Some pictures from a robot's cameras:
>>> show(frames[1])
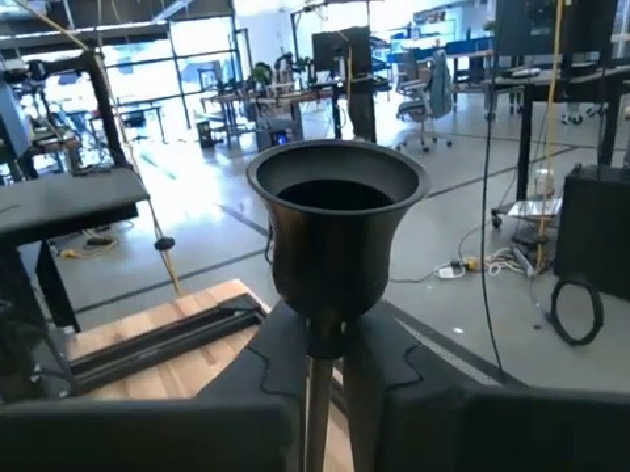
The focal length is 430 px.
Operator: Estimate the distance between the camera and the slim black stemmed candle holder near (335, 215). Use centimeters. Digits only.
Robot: 8
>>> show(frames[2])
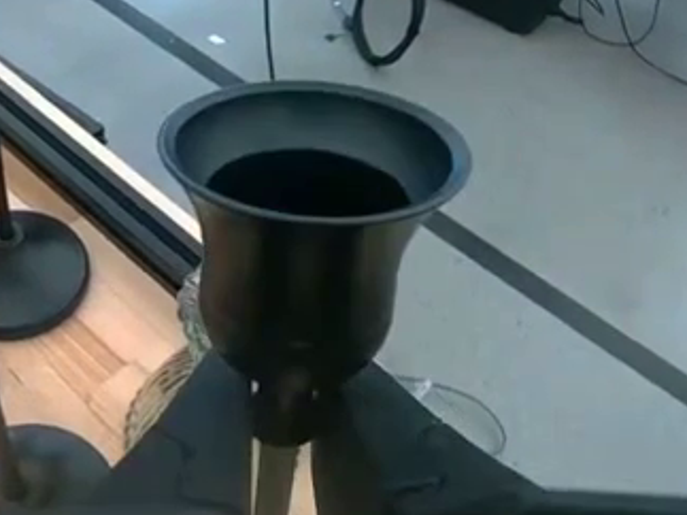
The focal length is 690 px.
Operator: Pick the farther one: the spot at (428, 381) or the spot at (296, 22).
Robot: spot at (296, 22)
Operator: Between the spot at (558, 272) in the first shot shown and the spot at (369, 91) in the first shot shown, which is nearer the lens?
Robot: spot at (558, 272) in the first shot shown
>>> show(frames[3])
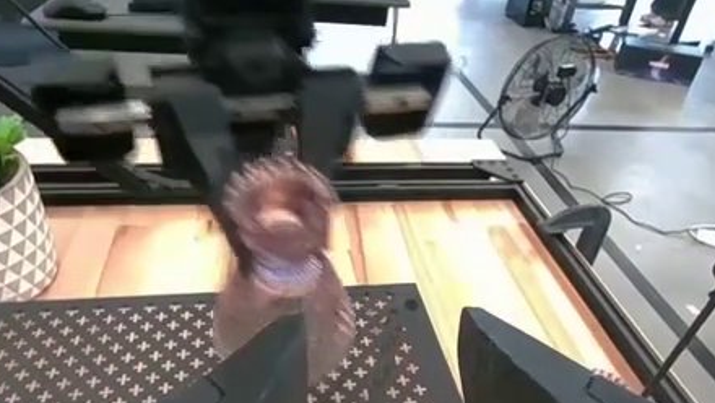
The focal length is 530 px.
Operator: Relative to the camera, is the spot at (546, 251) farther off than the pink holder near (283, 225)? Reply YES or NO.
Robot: YES
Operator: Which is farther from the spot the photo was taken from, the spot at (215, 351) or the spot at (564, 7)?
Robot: spot at (564, 7)
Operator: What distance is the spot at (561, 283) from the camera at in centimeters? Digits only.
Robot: 61
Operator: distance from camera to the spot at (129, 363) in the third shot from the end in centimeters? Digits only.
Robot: 63
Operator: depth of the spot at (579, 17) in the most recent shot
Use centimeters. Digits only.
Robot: 482
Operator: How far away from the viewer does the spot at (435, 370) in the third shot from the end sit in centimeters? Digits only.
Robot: 7
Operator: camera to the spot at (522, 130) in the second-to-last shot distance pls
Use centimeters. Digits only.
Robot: 191
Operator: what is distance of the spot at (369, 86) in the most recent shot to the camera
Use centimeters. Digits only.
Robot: 25
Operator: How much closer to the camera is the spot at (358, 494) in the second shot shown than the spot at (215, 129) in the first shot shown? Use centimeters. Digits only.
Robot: 577
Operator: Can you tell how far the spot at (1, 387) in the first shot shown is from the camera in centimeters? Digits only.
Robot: 54
